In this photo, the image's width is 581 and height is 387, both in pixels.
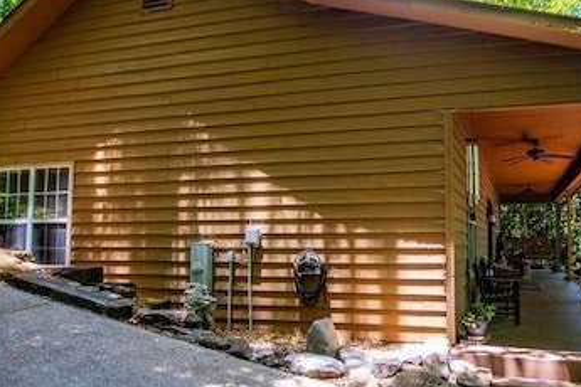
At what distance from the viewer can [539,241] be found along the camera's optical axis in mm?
15389

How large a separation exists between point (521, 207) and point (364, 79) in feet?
56.0

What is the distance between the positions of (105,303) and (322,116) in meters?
3.14

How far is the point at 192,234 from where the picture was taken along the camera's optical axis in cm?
670

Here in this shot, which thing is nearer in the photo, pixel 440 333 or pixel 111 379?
pixel 111 379

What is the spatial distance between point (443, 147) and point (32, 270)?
16.0 feet

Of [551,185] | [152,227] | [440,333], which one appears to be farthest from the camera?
[551,185]

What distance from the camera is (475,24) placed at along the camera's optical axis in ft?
15.6

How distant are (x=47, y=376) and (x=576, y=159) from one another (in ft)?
29.7

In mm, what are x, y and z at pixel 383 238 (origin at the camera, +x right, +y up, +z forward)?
(1114, -526, 5302)

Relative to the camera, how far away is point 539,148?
287 inches

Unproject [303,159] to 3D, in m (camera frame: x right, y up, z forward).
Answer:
(0.22, 0.43, 5.89)

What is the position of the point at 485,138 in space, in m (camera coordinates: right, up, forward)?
(3.29, 0.93, 7.26)

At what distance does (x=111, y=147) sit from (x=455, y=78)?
16.5 ft

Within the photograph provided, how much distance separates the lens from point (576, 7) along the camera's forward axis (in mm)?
12071

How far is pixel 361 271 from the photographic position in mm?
5424

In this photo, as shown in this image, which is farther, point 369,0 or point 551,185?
point 551,185

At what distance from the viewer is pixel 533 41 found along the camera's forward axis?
455 cm

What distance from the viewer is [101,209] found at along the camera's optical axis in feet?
24.5

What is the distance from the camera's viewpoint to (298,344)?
18.0 feet

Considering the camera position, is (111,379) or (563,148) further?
(563,148)

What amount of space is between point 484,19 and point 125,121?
17.0 feet

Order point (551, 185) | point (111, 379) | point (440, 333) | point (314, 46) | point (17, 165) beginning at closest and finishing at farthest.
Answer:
point (111, 379)
point (440, 333)
point (314, 46)
point (17, 165)
point (551, 185)
